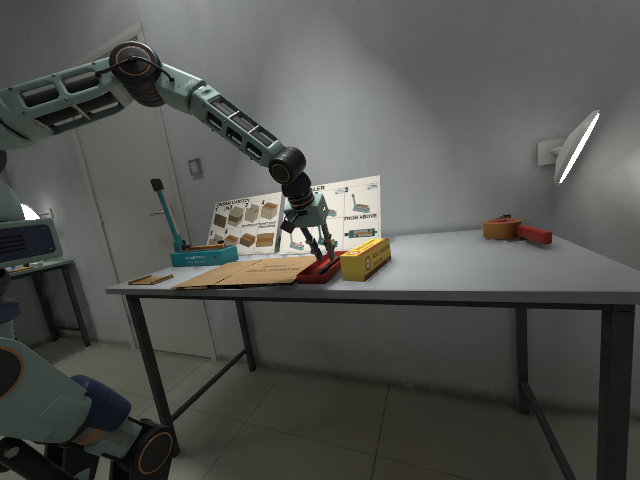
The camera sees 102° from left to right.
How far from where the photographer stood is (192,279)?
2.833ft

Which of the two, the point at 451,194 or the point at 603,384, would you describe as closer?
the point at 603,384

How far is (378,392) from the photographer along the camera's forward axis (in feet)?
4.193

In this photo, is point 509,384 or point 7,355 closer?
point 7,355

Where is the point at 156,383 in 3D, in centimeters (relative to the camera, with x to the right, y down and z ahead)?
(-64.9, 57.0, 103.7)

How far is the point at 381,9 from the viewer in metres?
1.003

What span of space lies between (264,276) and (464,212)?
0.816 metres

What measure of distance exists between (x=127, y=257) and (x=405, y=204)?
1.961 metres

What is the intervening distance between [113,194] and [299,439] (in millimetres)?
1924

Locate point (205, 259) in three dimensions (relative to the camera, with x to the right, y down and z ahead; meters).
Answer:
(-0.475, 0.081, 1.084)

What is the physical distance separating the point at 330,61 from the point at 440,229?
848mm

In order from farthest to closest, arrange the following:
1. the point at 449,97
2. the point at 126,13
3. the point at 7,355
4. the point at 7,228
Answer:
the point at 126,13 > the point at 449,97 > the point at 7,228 > the point at 7,355

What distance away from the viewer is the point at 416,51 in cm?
98.9

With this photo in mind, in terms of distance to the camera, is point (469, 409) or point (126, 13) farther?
point (126, 13)

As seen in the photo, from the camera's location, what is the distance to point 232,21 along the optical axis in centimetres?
123.7

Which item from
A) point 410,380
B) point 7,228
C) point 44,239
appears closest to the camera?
point 7,228

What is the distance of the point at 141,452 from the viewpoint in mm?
578

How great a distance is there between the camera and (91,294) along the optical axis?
217.9 centimetres

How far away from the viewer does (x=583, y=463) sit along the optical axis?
85.5 centimetres

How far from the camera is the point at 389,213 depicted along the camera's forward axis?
45.12 inches

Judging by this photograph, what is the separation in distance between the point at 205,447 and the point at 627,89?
1.995m

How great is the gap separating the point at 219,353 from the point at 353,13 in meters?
1.970

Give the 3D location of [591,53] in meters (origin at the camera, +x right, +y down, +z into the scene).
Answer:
(0.851, -0.584, 0.818)
